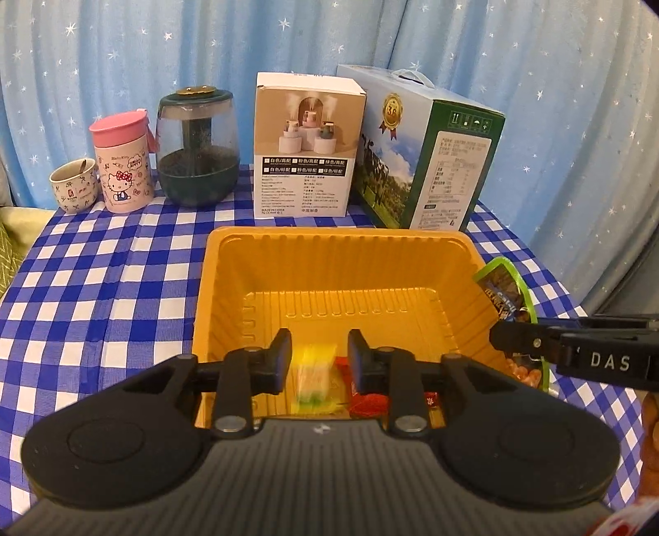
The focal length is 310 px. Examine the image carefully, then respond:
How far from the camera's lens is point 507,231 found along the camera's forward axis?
472mm

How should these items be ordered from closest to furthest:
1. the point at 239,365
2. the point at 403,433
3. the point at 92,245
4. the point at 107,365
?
the point at 403,433 → the point at 239,365 → the point at 107,365 → the point at 92,245

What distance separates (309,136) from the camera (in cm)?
35.2

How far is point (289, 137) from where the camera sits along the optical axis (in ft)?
1.147

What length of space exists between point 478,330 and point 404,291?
0.315ft

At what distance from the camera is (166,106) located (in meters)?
0.327

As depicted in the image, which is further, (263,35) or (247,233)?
(263,35)

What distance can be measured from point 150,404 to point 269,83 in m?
0.351

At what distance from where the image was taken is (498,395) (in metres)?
0.063

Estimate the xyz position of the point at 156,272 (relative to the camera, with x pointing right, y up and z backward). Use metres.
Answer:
(-0.187, -0.013, -0.314)

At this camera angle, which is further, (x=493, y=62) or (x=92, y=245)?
(x=493, y=62)

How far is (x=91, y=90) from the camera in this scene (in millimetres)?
517

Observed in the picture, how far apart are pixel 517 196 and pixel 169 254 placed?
0.849 meters

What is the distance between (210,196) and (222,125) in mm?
101

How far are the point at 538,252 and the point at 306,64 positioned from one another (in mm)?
929

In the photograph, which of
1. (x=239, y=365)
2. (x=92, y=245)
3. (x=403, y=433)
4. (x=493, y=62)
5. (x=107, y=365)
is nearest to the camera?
(x=403, y=433)

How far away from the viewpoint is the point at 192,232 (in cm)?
37.5

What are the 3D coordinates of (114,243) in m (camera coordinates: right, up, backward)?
(-0.271, 0.023, -0.337)

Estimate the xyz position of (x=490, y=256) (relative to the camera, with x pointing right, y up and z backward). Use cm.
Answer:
(25.5, 0.7, -41.4)

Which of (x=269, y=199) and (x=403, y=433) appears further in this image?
(x=269, y=199)

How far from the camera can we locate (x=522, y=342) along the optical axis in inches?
5.88

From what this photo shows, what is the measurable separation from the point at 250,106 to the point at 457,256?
51.5 centimetres

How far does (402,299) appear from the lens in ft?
1.064
